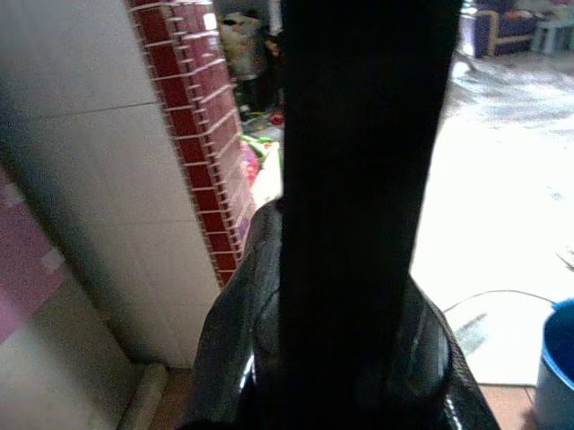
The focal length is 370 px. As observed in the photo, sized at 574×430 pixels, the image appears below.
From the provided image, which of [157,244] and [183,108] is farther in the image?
[157,244]

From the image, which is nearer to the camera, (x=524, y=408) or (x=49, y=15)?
(x=49, y=15)

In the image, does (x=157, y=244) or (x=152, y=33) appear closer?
(x=152, y=33)

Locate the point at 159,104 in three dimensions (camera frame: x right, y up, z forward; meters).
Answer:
(-0.218, 0.181, 0.612)

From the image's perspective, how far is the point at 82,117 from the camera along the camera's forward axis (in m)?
0.653

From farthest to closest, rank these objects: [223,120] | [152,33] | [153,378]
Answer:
1. [153,378]
2. [223,120]
3. [152,33]

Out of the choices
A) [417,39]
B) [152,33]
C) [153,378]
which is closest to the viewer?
[417,39]

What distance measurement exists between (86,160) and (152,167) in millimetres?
136

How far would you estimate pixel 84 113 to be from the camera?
0.648 m

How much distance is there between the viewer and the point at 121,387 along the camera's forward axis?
82.5 cm

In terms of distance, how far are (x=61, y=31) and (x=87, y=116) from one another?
0.445 feet

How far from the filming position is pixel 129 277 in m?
0.846

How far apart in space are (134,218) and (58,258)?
6.15 inches

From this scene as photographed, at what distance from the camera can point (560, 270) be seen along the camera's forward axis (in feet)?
3.586

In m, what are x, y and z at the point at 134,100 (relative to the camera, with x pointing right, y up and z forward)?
(-0.261, 0.189, 0.618)

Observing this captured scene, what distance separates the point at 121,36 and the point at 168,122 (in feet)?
0.470

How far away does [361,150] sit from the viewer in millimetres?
54

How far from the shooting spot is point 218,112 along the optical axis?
2.234ft

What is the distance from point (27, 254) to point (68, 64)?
1.089ft

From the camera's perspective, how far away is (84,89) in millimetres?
623

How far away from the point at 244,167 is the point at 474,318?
2.493ft

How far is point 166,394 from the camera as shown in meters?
0.940

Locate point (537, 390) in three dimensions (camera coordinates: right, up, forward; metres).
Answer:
(0.478, -0.343, 0.697)
